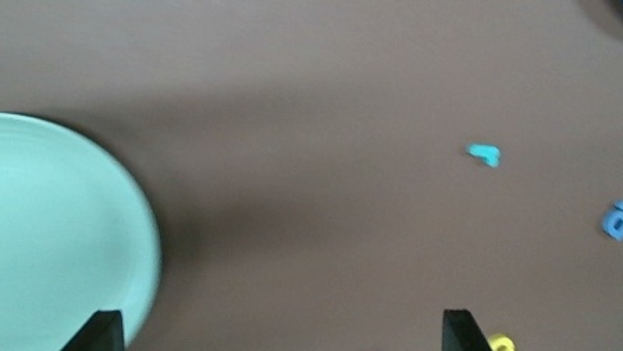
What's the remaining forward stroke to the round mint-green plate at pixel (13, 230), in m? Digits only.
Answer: 0.195
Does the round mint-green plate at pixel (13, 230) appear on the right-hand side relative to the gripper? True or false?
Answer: false
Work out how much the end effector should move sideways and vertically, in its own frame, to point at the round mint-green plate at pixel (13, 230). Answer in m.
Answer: left 0.197 and down 0.031
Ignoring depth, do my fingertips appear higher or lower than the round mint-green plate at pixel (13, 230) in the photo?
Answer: lower
